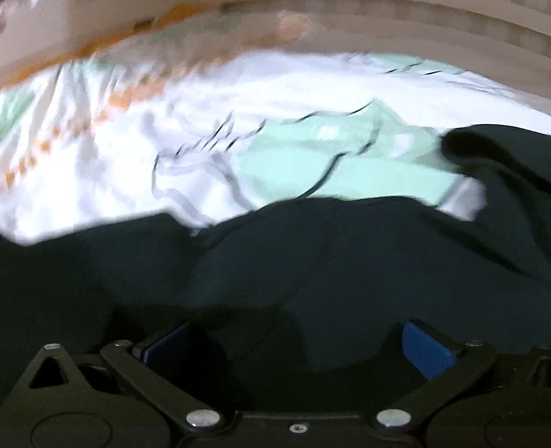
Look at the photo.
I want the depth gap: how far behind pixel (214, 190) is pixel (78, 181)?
Relative to the camera, pixel (78, 181) is deeper than pixel (214, 190) by 4.8 centimeters.
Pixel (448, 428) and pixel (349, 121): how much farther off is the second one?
Taking pixel (448, 428) as the reference, pixel (349, 121) is farther away by 31.4 centimeters.
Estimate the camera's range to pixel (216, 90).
The picture puts pixel (216, 90) at a depth of 48.7 centimeters.
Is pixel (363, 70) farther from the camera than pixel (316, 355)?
yes
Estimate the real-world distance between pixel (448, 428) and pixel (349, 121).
Measured point to point, pixel (448, 428) and pixel (349, 121) are 35.5 centimeters apart.
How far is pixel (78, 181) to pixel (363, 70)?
The vector from pixel (78, 181) to pixel (363, 70) has a length of 49.4 centimeters.
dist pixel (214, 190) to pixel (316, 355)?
Measured point to point, pixel (214, 190) and pixel (316, 355) are 14.6 centimeters apart.
